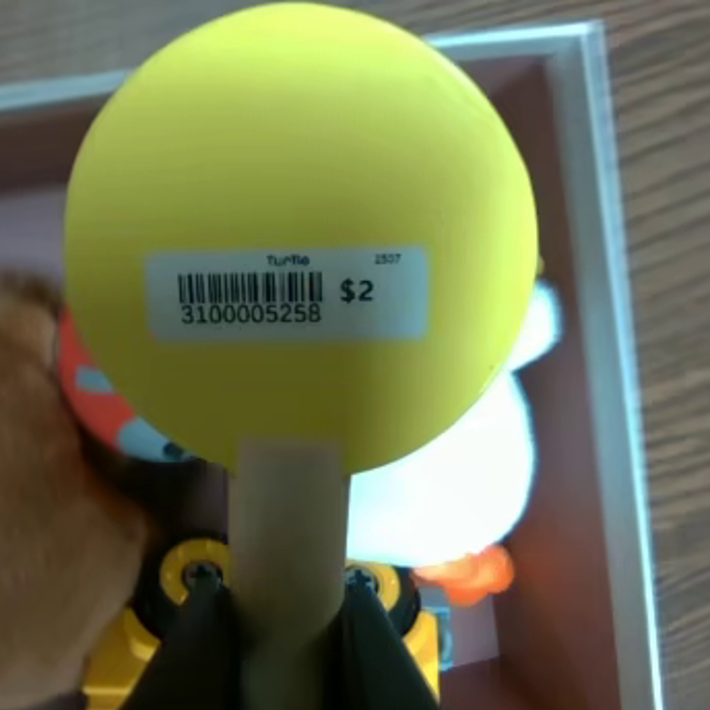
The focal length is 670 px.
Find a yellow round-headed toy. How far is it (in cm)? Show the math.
Pixel: (300, 228)
Opposite edges: (67, 237), (537, 237)
Apparent size = 537 - 67 = 470 px
Actual size: about 5.6 cm
Depth = focal length * actual size / apparent size = 670 * 5.6 / 470 = 8.0 cm
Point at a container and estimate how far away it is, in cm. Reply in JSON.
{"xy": [611, 310], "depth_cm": 14.7}
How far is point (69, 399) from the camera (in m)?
0.159
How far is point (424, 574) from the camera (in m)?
0.201
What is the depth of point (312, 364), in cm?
7.9
